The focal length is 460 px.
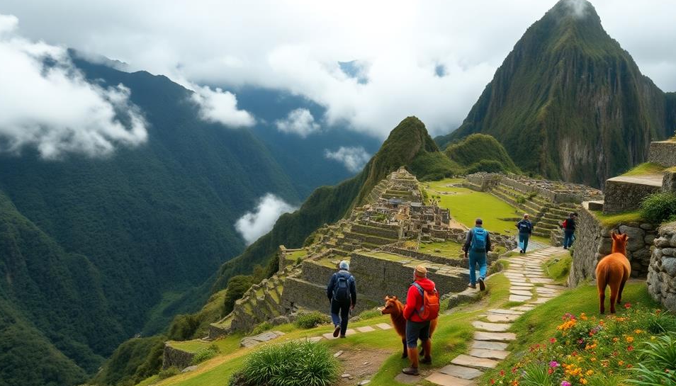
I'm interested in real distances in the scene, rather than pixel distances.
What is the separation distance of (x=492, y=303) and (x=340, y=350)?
3.75 metres

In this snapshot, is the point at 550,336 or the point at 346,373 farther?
the point at 346,373

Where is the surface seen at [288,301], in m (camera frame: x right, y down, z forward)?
(-3.02, 6.66, 27.93)

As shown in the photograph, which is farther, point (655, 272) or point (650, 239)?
point (650, 239)

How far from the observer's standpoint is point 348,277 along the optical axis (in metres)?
9.67

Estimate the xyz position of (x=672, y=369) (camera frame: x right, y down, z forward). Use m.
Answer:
(3.24, 1.71, 4.40)

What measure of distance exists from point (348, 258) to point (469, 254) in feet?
51.7

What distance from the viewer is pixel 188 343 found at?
1187 inches

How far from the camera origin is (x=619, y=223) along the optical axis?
815 cm

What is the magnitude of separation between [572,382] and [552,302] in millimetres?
3827

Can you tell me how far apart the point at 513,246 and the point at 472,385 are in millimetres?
22945

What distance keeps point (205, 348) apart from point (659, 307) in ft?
69.4

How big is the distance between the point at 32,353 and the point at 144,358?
128ft

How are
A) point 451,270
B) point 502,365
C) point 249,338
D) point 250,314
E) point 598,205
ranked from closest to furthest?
point 502,365, point 598,205, point 249,338, point 451,270, point 250,314

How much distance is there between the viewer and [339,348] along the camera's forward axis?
9115 mm

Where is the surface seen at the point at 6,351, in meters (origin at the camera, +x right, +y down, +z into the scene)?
(-57.10, 27.39, 78.40)

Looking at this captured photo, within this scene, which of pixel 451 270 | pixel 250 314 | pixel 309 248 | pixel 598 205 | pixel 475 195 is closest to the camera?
pixel 598 205

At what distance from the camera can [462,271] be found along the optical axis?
19863mm

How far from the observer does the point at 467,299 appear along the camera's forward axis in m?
11.8

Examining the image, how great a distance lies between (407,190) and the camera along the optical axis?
187ft

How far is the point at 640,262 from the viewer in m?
7.90

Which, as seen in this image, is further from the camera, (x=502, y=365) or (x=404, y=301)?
(x=404, y=301)

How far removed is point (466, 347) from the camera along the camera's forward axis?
24.2ft
